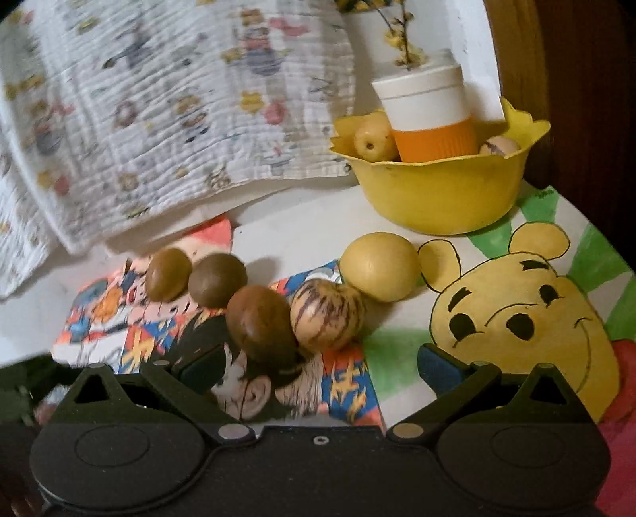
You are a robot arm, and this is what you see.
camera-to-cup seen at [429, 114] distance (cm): 20.2
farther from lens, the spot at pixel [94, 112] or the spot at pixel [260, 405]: spot at pixel [94, 112]
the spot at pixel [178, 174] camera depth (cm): 32.8
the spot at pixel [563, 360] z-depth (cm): 14.5
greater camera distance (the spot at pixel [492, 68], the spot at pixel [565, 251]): spot at pixel [492, 68]
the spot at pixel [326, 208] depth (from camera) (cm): 37.0
